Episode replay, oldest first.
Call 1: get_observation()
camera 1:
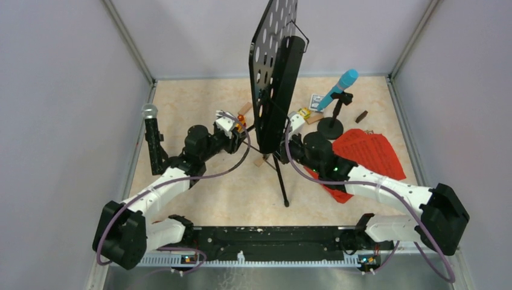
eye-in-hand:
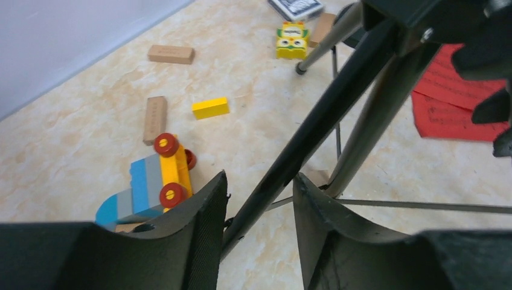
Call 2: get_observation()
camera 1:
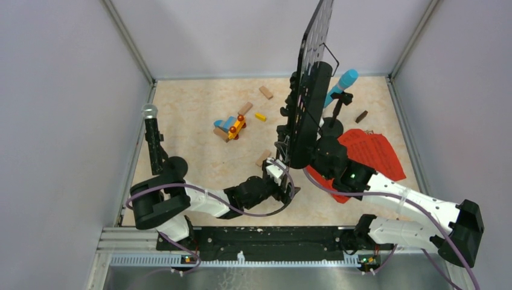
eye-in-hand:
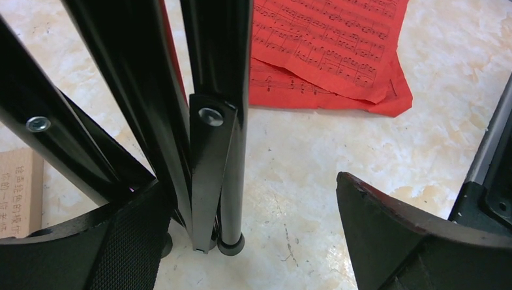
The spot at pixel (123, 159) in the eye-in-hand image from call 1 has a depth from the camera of 36 centimetres.
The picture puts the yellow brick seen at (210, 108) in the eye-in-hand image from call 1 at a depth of 36 centimetres.
